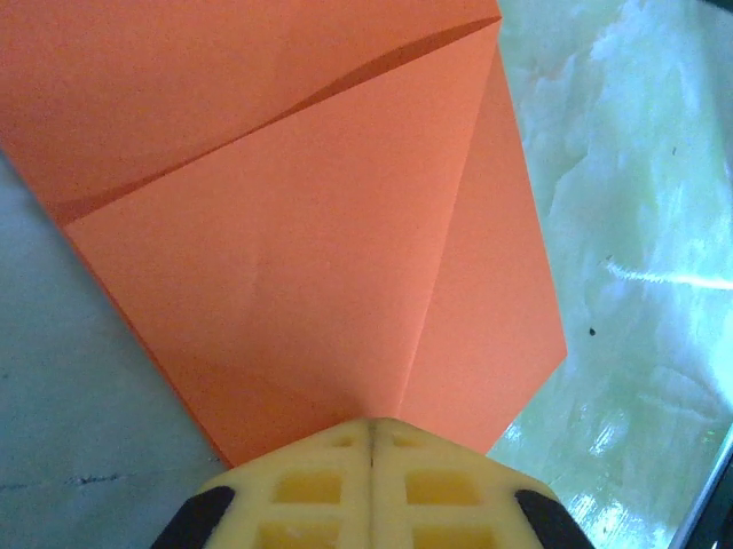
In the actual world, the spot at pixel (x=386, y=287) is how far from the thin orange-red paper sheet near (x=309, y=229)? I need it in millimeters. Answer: 22 mm
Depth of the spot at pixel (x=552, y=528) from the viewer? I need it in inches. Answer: 2 in
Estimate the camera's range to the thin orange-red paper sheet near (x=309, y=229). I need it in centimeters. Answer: 8 cm
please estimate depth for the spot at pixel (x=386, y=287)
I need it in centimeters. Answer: 9 cm
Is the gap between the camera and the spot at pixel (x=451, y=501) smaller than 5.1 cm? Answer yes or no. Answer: no
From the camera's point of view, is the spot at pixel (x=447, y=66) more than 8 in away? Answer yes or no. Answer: no
